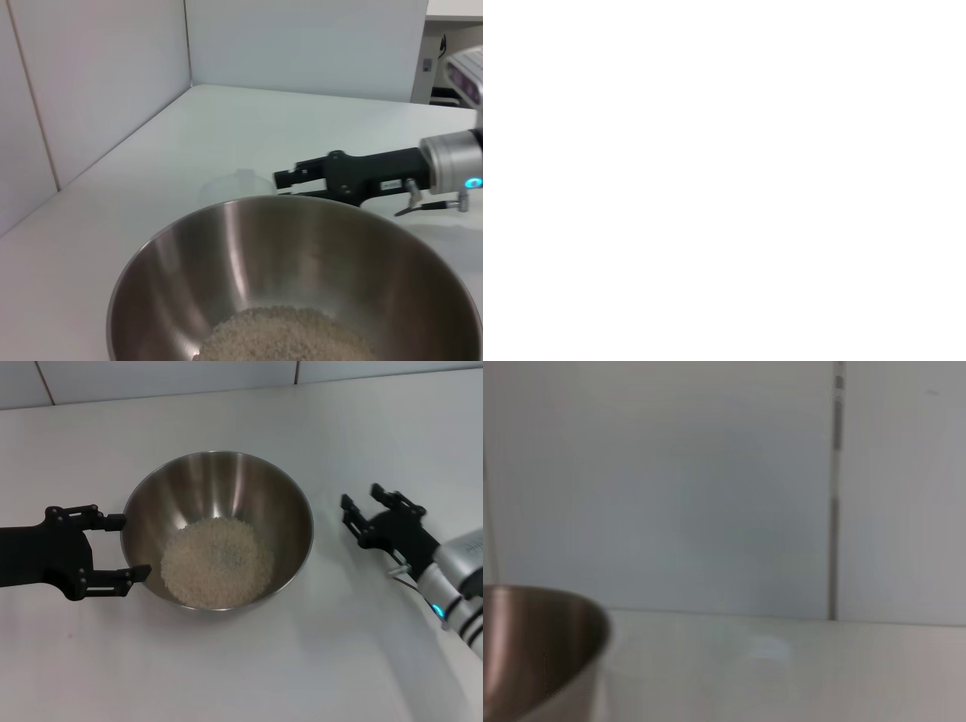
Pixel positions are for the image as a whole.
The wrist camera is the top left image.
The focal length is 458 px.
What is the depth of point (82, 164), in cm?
60.2
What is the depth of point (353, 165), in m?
0.45
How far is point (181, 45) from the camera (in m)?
0.82
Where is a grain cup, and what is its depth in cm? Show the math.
Location: (235, 188)
Edges: (200, 192), (267, 179)
Size in the image = sqrt((267 - 200)^2 + (192 - 179)^2) = 68 px
Real size ≈ 8.6 cm
Distance from the camera = focal length * real size / size in the image = 458 * 8.6 / 68 = 57.9 cm
